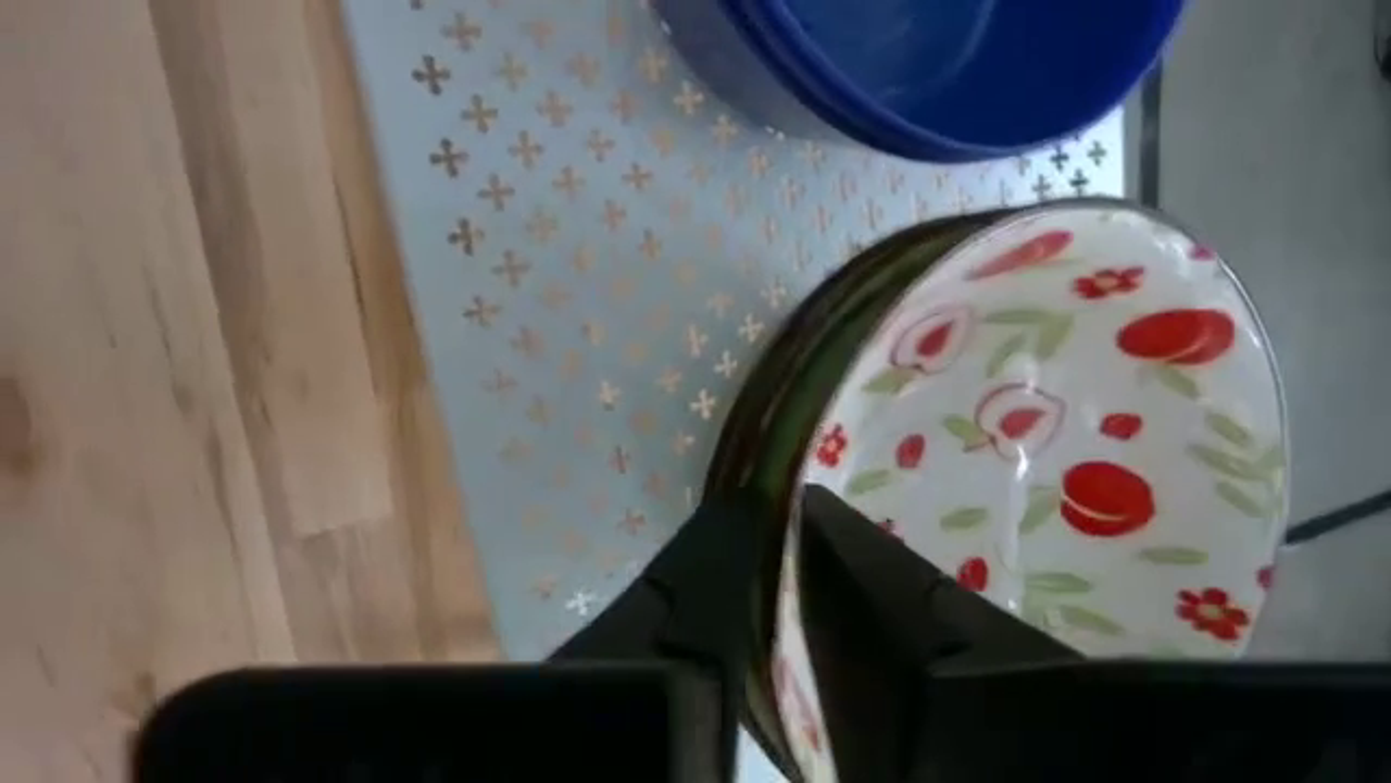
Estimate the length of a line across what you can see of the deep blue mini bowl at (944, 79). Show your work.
True span ≈ 9.2 cm
Edges: (707, 81), (1135, 81)
Apparent span = 1135 - 707 = 428 px
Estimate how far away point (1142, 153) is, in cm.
167.5
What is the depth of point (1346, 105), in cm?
199.0
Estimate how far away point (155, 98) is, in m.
0.229
